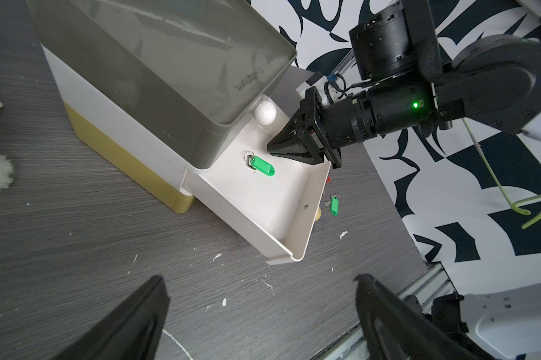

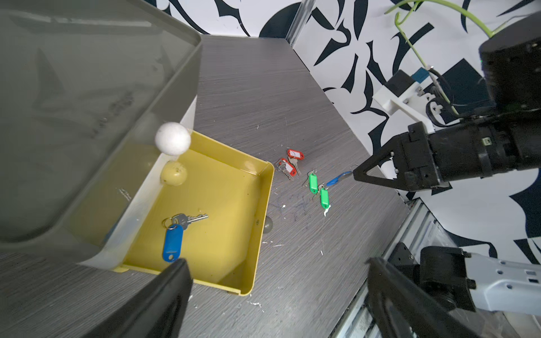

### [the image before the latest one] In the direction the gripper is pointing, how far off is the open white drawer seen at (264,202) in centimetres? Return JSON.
{"estimate_cm": 20}

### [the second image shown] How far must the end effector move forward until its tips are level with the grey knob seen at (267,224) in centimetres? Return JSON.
{"estimate_cm": 19}

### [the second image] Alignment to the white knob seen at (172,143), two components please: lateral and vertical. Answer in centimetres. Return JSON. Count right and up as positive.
{"right_cm": -9, "up_cm": 3}

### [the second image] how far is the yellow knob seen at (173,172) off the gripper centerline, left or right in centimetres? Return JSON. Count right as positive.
{"right_cm": -12}

